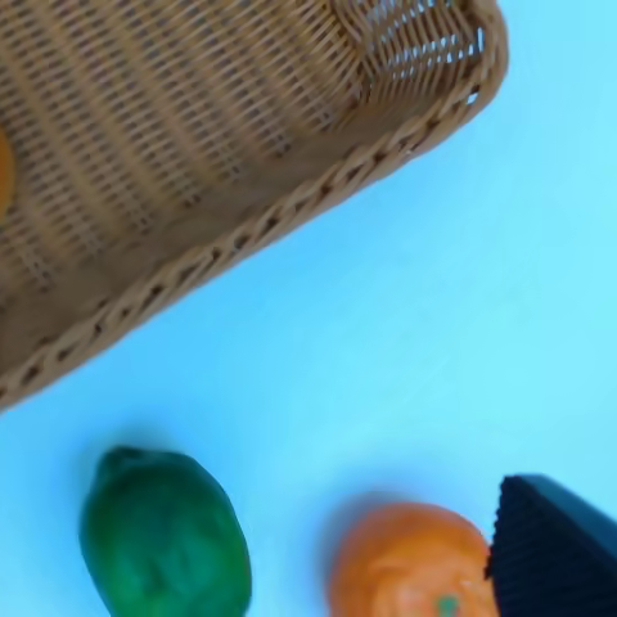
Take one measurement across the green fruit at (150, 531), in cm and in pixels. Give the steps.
Physical size ≈ 6.0 cm
Edge pixels: (80, 531), (242, 531)
Size in the image = 242 − 80 = 162 px
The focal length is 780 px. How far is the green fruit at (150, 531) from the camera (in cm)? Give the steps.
Depth = focal length × physical size ÷ size in the image = 780 × 6.0 ÷ 162 = 28.9 cm
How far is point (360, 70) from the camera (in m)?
0.348
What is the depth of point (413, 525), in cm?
31.0
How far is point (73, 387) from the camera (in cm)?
31.8
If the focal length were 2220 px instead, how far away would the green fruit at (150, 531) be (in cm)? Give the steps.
Depth = focal length × physical size ÷ size in the image = 2220 × 6.0 ÷ 162 = 82.2 cm
